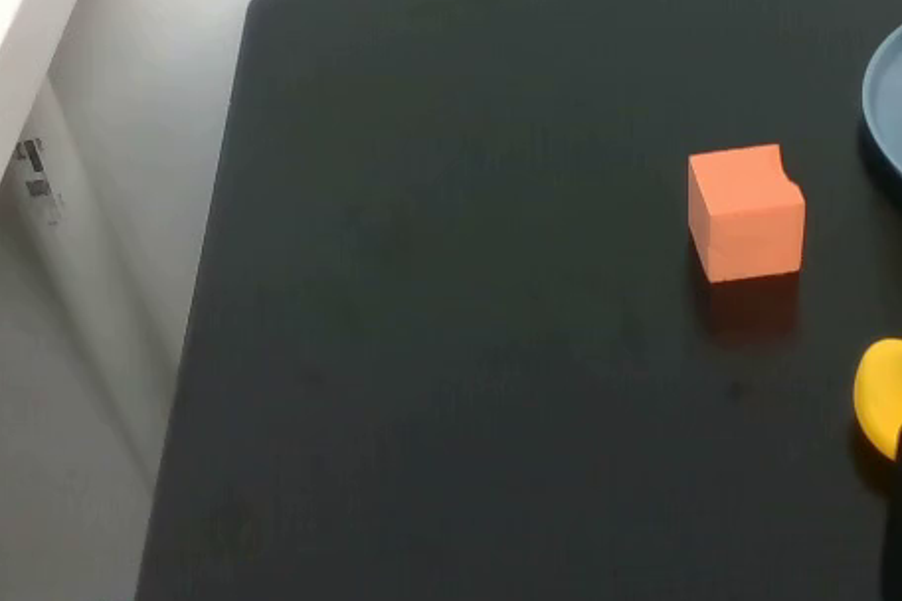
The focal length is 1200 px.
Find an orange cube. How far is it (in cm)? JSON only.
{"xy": [744, 200], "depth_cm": 50.5}
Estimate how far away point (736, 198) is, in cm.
50.6
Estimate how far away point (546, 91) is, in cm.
65.0
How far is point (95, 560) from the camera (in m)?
1.260
